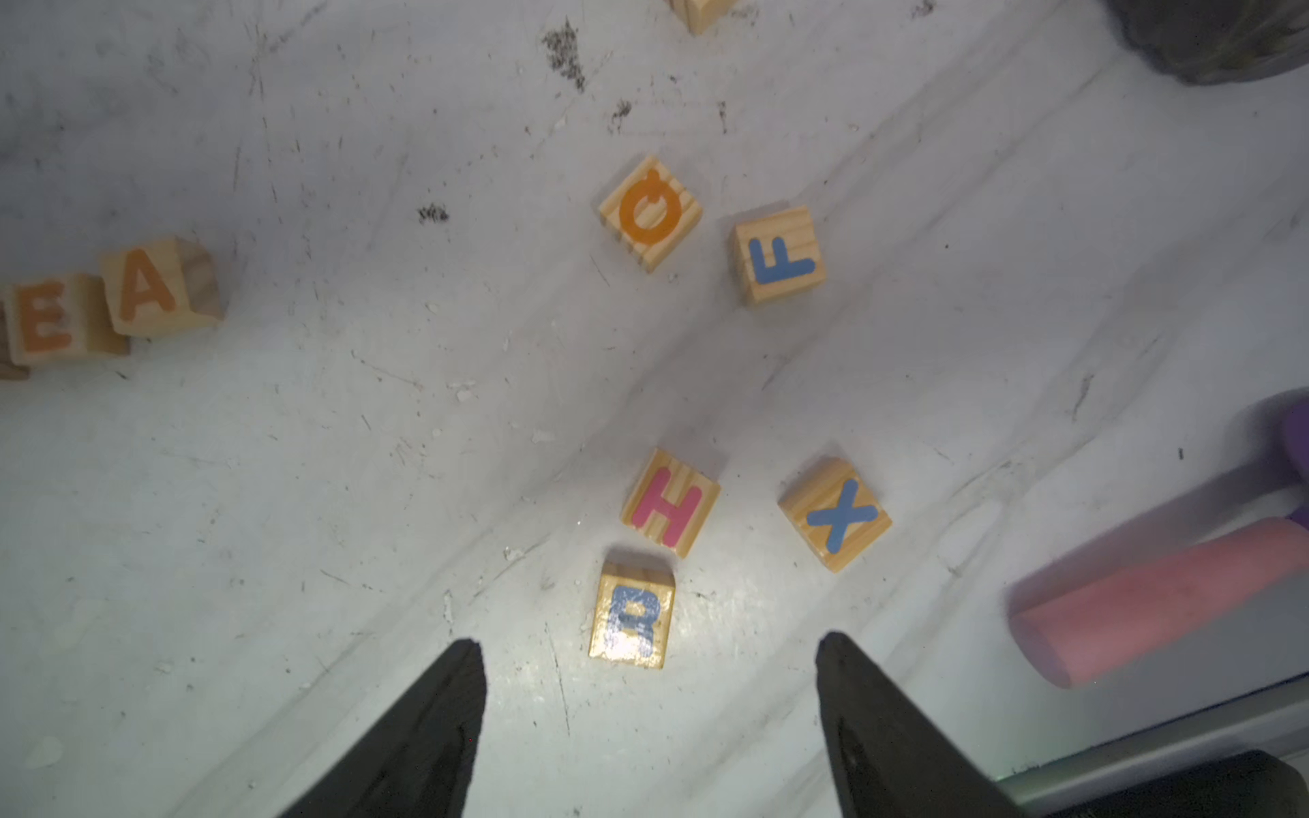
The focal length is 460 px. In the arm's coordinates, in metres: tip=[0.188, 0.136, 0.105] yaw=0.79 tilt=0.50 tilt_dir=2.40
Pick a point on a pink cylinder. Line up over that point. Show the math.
Pink cylinder: pixel (1162, 602)
Going straight down, the gripper lands at: (653, 548)
Offset right in the image ≈ 0.187 m
Offset up in the image ≈ -0.015 m
Image right, in the arm's axes = (cos(yaw), sin(yaw)) = (cos(0.79), sin(0.79)) = (0.704, 0.710)
Image up, in the arm's axes = (-sin(yaw), cos(yaw)) = (-0.710, 0.704)
Move = offset right · image right + offset up · image up = 0.187 · (0.704, 0.710) + (-0.015) · (-0.710, 0.704) = (0.142, 0.122) m
Target = tip + move = (0.188, 0.136) + (0.142, 0.122) = (0.330, 0.258) m
Distance to move = √(0.142² + 0.122²) = 0.187 m
Lined up before the move (within 0.02 m)? 0.187 ≥ 0.02, so no
